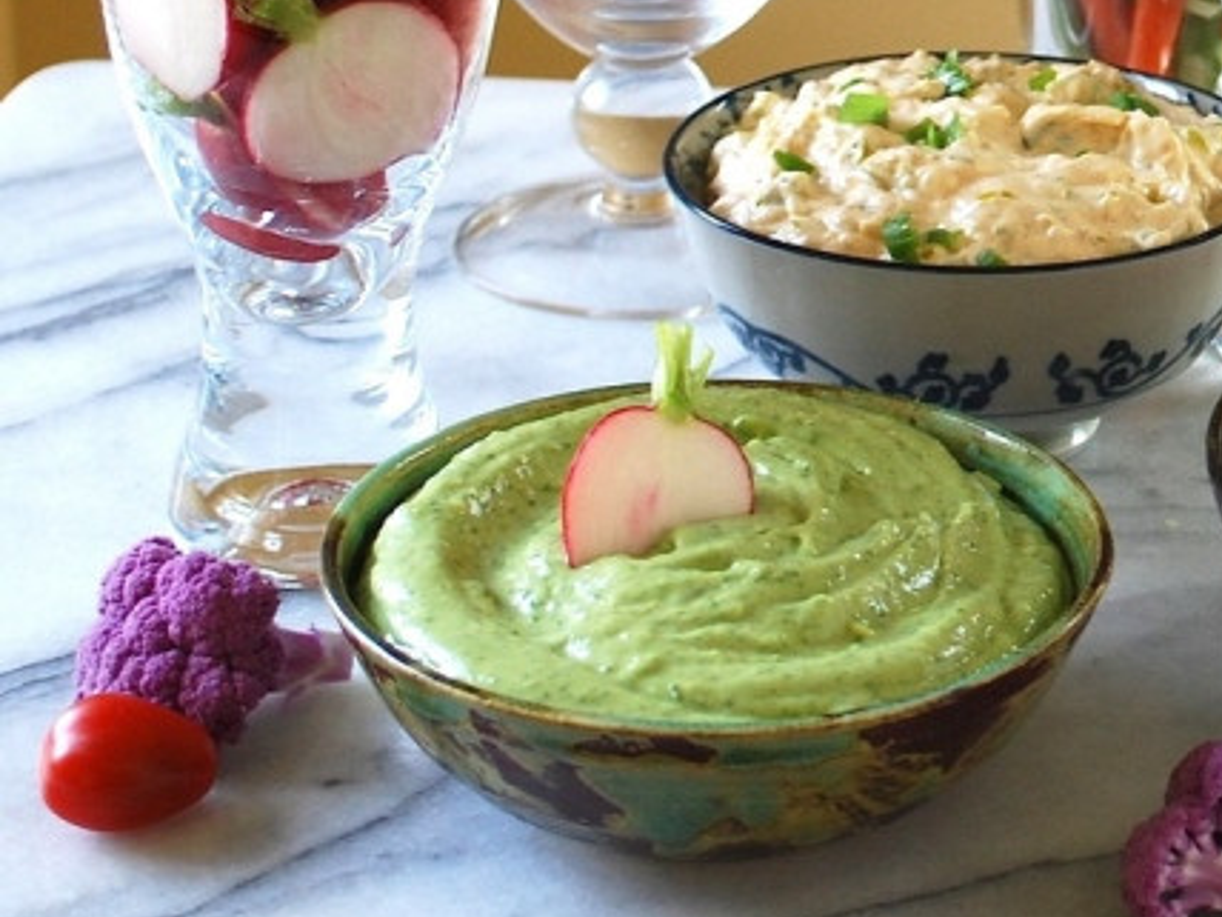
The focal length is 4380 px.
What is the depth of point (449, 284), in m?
0.963
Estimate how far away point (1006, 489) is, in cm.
79.0
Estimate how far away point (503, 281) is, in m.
0.962
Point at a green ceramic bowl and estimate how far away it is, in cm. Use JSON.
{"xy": [720, 758], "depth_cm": 70.6}
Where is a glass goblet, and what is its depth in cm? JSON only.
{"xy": [298, 167], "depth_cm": 80.1}
